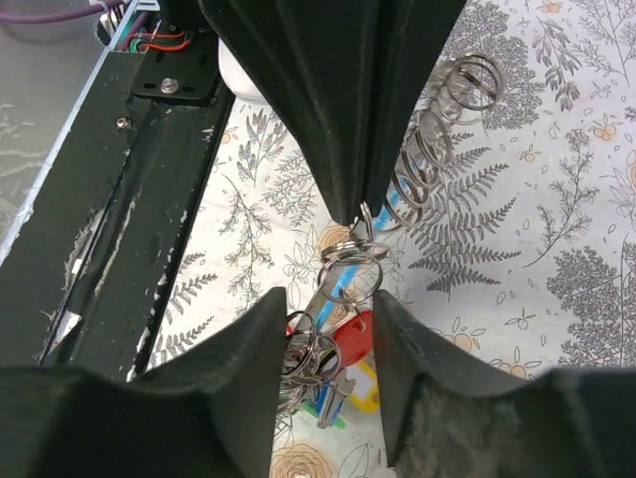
Input: Distance of pixel column 616, row 173 from camera < 70 centimetres?
Output: Yes
Input: Range to pixel column 594, row 237?
Output: In camera coordinates, pixel column 594, row 237 has a depth of 28.3 centimetres.
Input: What's the spatial distance between pixel column 383, row 113 and pixel column 616, row 173?
Output: The 3D distance between pixel column 383, row 113 and pixel column 616, row 173 comes to 29.3 centimetres.
Input: Say the depth of pixel column 350, row 84.
Output: From the look of it, pixel column 350, row 84 is 8.7 centimetres from the camera.
Input: Depth comparison between pixel column 622, row 88 and pixel column 24, row 350: which is farther?
Output: Measured from the camera, the farther of pixel column 622, row 88 and pixel column 24, row 350 is pixel column 622, row 88.
Input: please estimate depth for pixel column 383, row 113
Output: The distance between the lens and pixel column 383, row 113 is 9.7 centimetres.
Input: Say how far pixel column 622, row 88 is from pixel column 594, row 237.
Output: A string stretched from pixel column 622, row 88 to pixel column 594, row 237 would measure 14.6 centimetres.
